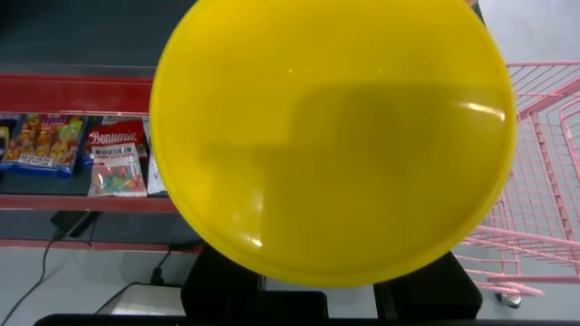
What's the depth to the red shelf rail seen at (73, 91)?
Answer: 274 millimeters from the camera.
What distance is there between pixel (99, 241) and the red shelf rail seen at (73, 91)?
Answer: Somewhere around 953 millimeters.
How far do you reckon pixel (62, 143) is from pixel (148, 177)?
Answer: approx 212 millimeters
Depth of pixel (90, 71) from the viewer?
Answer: Around 268 millimeters.
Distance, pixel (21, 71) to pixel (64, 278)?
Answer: Just about 1084 millimeters.
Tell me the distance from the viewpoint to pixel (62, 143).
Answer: Estimated at 669 millimeters.
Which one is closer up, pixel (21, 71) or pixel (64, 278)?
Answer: Pixel (21, 71) is the nearer one.
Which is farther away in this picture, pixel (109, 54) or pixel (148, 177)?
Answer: I think pixel (148, 177).
